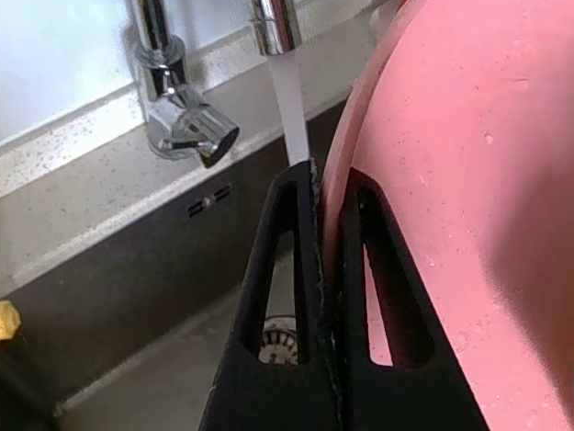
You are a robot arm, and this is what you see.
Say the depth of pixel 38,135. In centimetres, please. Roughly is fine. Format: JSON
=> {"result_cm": 47}
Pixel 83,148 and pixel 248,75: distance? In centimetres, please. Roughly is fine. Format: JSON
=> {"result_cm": 16}
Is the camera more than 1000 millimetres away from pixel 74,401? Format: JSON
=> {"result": false}
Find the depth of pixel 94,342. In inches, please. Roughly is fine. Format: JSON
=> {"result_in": 22}
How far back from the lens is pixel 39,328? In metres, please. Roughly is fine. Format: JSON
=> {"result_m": 0.49}
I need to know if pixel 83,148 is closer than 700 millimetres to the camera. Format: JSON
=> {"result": true}
